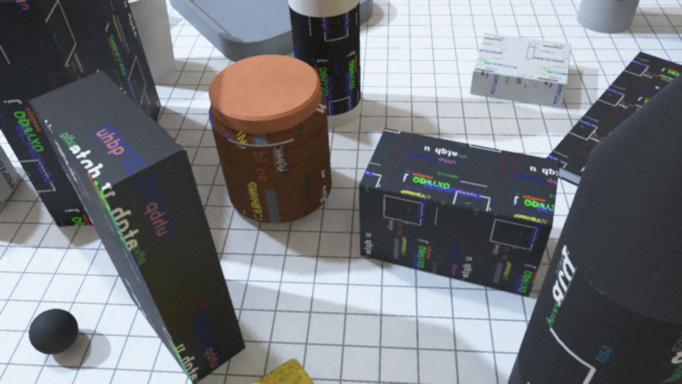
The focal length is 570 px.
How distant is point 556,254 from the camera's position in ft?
0.859

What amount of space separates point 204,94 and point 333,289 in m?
0.282

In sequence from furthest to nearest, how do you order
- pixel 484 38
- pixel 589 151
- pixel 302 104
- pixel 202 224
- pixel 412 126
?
pixel 484 38 > pixel 412 126 > pixel 589 151 > pixel 302 104 > pixel 202 224

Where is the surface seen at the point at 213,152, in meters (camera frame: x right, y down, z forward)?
(-0.117, -0.037, 0.529)

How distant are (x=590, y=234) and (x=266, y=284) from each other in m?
0.255

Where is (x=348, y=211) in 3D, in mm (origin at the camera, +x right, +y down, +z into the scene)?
(6, 16, 471)

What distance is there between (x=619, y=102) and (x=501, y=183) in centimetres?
23.6

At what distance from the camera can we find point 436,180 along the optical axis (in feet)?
1.257

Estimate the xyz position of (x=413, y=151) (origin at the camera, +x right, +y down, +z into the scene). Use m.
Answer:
(0.051, -0.029, 0.404)

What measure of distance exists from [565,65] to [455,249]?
267 millimetres

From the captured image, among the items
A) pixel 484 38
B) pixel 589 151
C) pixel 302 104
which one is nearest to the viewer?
pixel 302 104

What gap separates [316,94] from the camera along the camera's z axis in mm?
406

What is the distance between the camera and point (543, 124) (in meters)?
0.539

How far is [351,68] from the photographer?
1.672ft

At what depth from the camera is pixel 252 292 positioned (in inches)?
16.45

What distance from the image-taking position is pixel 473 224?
373 mm

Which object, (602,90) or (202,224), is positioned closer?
(202,224)

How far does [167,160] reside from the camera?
25.7 centimetres

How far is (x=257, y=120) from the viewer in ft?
1.271

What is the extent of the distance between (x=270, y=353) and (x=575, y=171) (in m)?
0.286

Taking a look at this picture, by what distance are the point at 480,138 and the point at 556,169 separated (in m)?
0.148

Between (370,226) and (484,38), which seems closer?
(370,226)

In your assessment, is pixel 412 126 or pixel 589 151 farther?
pixel 412 126
